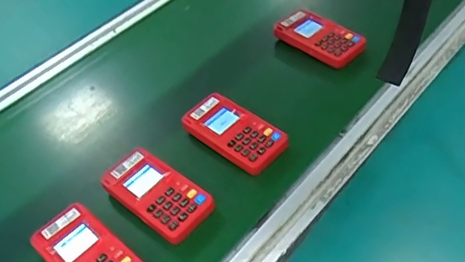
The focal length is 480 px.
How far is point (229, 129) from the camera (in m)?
0.552
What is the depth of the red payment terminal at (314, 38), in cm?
67.1
